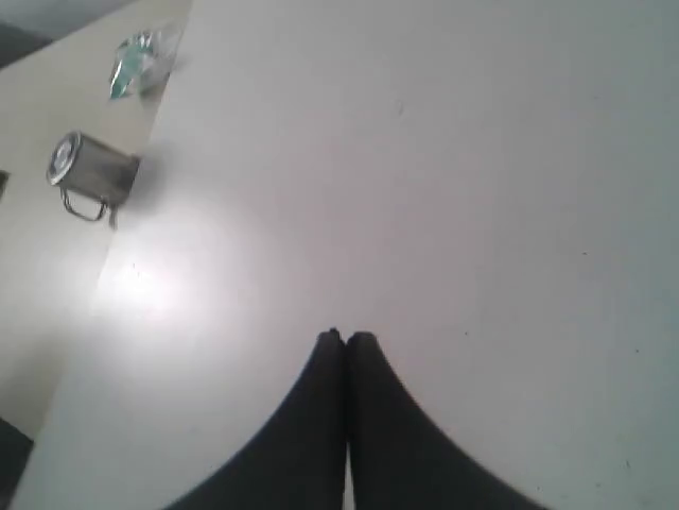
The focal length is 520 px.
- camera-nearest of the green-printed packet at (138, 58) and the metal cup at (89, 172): metal cup
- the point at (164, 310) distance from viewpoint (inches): 20.2
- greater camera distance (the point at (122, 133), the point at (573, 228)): point at (122, 133)
